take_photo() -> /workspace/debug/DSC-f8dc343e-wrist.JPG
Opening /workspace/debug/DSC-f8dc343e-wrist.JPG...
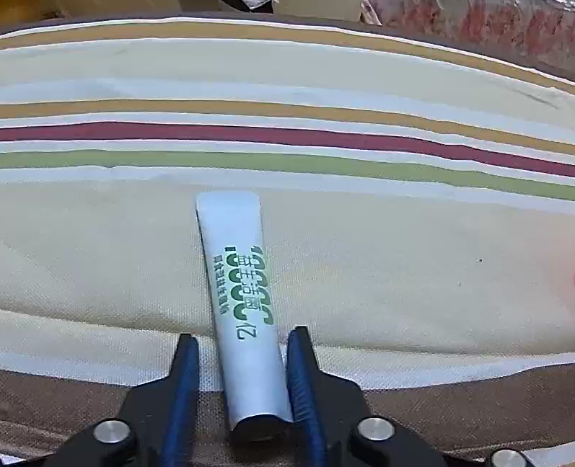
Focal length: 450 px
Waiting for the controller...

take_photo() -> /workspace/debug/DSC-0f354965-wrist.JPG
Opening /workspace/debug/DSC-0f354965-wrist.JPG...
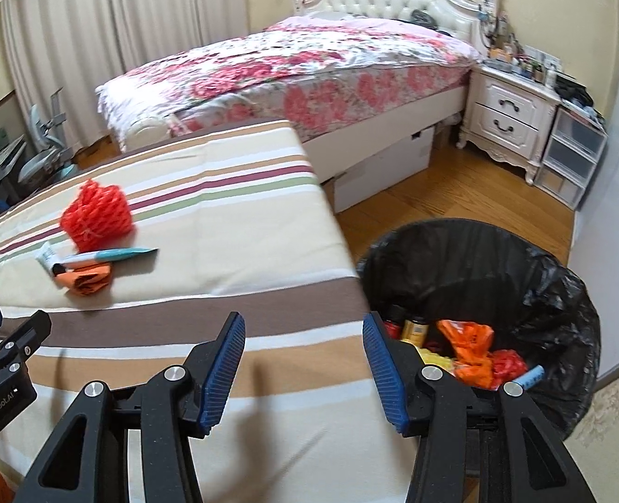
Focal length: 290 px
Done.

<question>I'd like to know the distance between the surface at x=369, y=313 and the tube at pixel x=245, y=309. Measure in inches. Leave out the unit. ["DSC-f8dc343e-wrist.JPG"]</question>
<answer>1.7</answer>
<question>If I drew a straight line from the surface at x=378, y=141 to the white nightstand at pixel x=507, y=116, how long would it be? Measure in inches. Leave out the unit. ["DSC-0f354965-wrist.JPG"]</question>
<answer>35.6</answer>
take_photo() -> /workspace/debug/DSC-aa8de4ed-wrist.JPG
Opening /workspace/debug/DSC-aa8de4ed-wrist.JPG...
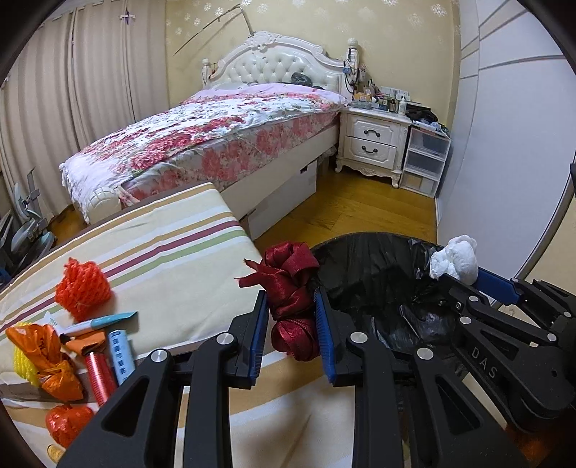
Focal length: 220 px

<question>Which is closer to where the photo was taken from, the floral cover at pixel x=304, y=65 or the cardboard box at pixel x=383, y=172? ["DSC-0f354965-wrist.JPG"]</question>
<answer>floral cover</answer>
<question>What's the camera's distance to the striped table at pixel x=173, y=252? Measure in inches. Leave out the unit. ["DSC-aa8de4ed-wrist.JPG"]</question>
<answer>8.3</answer>
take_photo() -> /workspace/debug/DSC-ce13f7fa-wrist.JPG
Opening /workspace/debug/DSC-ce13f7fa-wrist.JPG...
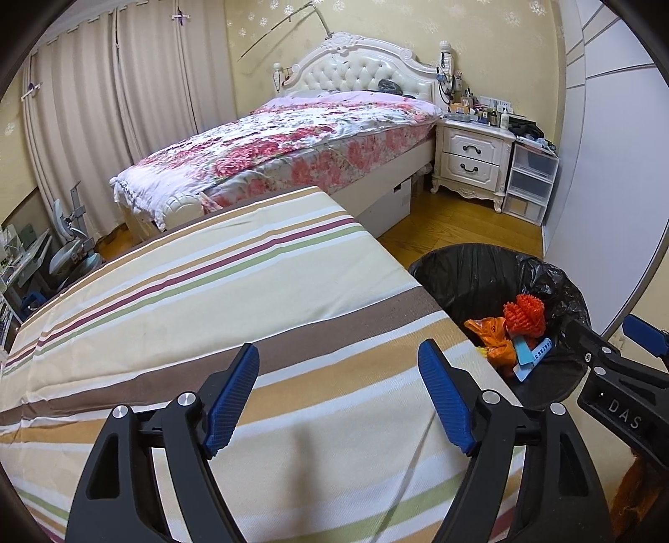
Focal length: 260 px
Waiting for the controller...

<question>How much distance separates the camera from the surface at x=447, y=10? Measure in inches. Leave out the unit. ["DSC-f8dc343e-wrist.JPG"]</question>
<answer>22.6</answer>
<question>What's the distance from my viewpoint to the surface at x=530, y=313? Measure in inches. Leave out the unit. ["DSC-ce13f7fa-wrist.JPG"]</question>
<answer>10.6</answer>
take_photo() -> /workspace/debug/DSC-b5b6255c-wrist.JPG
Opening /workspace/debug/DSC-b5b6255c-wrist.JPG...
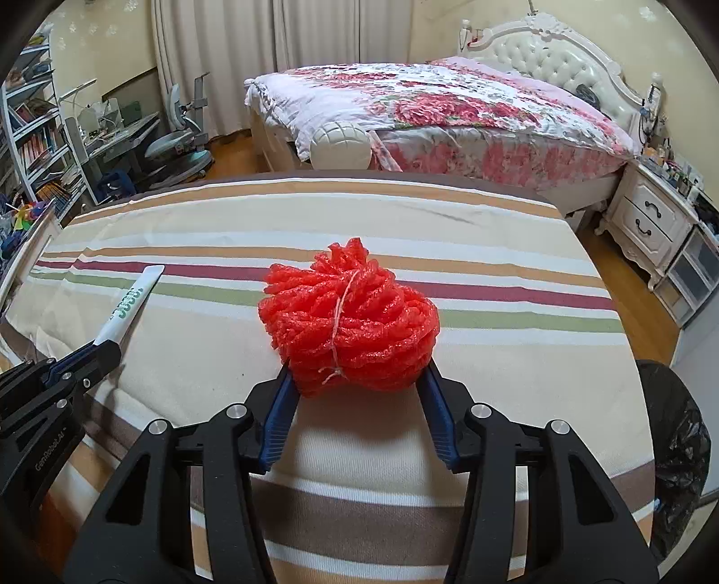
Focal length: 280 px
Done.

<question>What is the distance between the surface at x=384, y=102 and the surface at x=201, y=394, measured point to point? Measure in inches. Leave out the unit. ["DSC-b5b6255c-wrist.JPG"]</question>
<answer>20.6</answer>
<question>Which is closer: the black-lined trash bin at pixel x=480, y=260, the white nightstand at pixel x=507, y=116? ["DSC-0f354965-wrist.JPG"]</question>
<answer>black-lined trash bin</answer>
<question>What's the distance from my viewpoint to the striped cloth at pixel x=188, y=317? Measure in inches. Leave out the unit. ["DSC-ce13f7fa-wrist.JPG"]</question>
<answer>8.0</answer>
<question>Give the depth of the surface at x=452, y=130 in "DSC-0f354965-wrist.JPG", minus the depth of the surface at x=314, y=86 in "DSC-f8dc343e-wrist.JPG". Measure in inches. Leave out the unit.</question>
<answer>50.4</answer>
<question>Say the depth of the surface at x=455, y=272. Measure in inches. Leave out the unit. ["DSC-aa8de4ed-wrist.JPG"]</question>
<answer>5.3</answer>
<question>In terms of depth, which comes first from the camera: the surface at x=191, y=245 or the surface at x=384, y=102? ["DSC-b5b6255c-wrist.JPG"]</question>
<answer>surface at x=191, y=245</answer>
